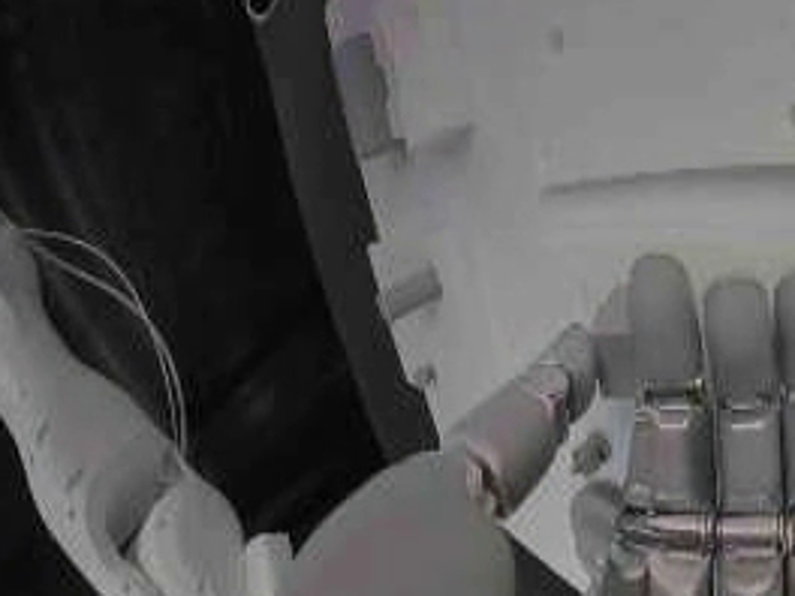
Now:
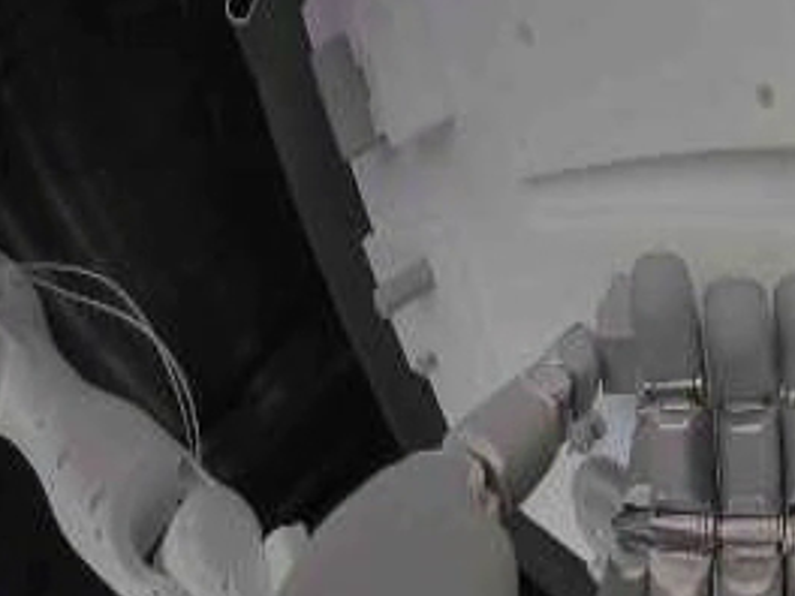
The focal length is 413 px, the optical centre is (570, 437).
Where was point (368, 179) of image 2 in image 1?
[379, 183]
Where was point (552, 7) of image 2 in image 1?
[587, 17]
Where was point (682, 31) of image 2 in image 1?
[717, 49]
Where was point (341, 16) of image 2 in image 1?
[366, 15]
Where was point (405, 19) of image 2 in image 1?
[433, 20]
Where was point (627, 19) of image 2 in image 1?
[663, 33]
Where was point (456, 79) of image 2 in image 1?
[480, 85]
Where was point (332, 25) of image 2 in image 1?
[356, 24]
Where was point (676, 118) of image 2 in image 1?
[706, 133]
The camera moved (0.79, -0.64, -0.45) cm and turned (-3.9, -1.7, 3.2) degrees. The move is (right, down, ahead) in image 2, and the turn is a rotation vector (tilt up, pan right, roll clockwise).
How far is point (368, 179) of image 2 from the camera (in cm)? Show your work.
Match in image 1: (379, 183)
Lens distortion: too large to triangulate
Depth ≈ 26.4 cm
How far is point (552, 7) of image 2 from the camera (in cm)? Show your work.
Match in image 1: (587, 17)
Lens distortion: small
Without the rotation = (587, 17) rotated by (3.9, 1.7, -3.2) degrees = (575, -46)
Disparity in y = -46 - 7 = -53 px
Pixels from centre = -46 - 437 = -483 px
Depth = (focal length · move down - pixels from centre · move ahead) / disparity = (413 · (-0.64) - (-483) · (-0.45)) / (-53) = (-264.32 - 217.35) / (-53) = -481.67 / (-53) = 9.1 cm
